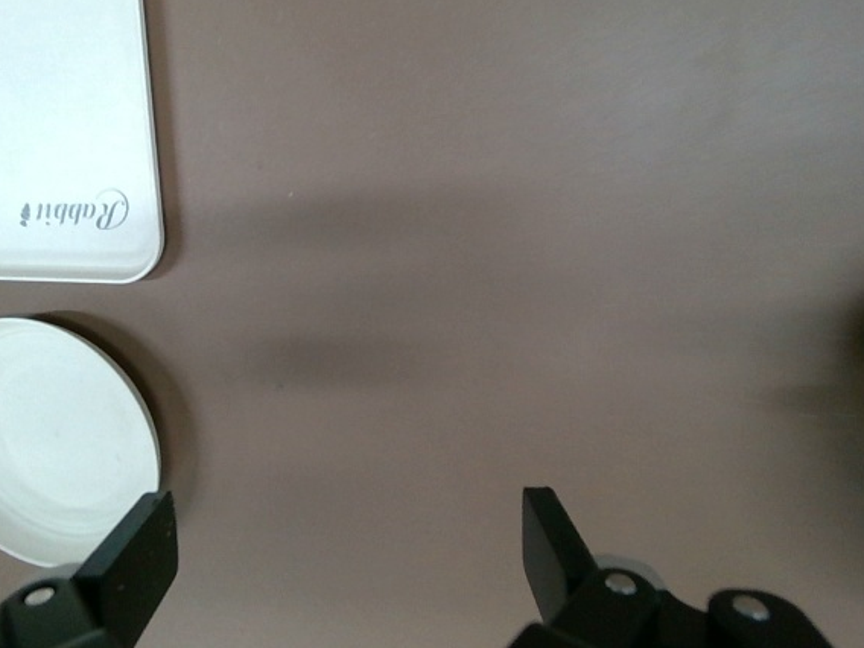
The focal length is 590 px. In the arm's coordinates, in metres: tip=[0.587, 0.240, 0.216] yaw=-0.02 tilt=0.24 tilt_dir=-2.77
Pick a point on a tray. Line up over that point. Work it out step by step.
Tray: at (22, 101)
Spot straight below the gripper: (442, 312)
Offset right in the picture ≈ -0.279 m
Offset up in the picture ≈ 0.134 m
Picture right, in the arm's axes = (cos(yaw), sin(yaw)) = (cos(-0.02), sin(-0.02)) = (1.000, -0.020)
Picture up, in the arm's axes = (-sin(yaw), cos(yaw)) = (0.020, 1.000)
Move = offset right × picture right + offset up × picture up = -0.279 × (1.000, -0.020) + 0.134 × (0.020, 1.000) = (-0.276, 0.140) m
Target = tip + move = (0.587, 0.240) + (-0.276, 0.140) = (0.311, 0.380) m
Length of the move = √((-0.276)² + 0.140²) = 0.309 m
Lined up before the move (within 0.02 m)? 0.309 ≥ 0.02, so no
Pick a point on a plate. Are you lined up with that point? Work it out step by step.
Plate: at (37, 437)
Spot straight below the gripper: (442, 312)
Offset right in the picture ≈ -0.310 m
Offset up in the picture ≈ -0.112 m
Picture right, in the arm's axes = (cos(yaw), sin(yaw)) = (cos(-0.02), sin(-0.02)) = (1.000, -0.020)
Picture up, in the arm's axes = (-sin(yaw), cos(yaw)) = (0.020, 1.000)
Move = offset right × picture right + offset up × picture up = -0.310 × (1.000, -0.020) + (-0.112) × (0.020, 1.000) = (-0.312, -0.106) m
Target = tip + move = (0.587, 0.240) + (-0.312, -0.106) = (0.275, 0.134) m
Length of the move = √((-0.312)² + (-0.106)²) = 0.330 m
Lined up (within 0.02 m)? 0.330 ≥ 0.02, so no
